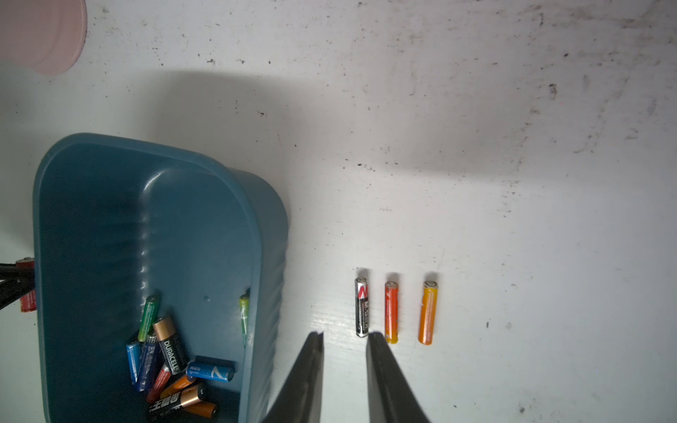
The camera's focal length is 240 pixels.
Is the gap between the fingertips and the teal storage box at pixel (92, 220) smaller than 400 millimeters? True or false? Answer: true
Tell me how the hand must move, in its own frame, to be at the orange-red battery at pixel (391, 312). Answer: right: 39 millimeters, down: 54 millimeters and forward: 65 millimeters
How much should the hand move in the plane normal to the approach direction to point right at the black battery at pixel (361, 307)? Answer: right: 16 millimeters and down: 53 millimeters
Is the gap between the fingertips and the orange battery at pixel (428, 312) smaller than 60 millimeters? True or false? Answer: false
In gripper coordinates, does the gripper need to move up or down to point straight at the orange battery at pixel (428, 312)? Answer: down
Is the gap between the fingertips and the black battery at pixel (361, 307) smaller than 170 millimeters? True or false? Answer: true
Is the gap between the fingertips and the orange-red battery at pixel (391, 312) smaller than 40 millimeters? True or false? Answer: false
